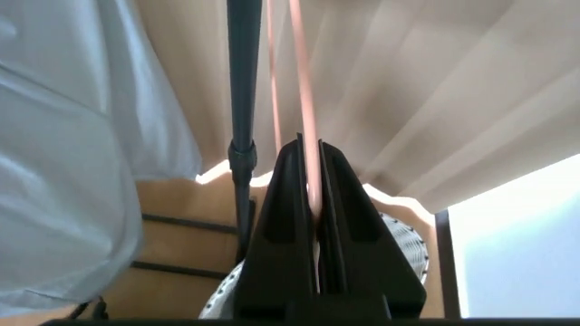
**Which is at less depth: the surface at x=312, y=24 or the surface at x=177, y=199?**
surface at x=312, y=24

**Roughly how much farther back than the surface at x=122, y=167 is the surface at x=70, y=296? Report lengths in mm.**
89

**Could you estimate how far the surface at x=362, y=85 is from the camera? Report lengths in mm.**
636

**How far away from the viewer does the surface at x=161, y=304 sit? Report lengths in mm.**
916

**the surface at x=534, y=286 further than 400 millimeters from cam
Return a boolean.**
True

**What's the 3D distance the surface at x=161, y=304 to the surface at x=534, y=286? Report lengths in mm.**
1080

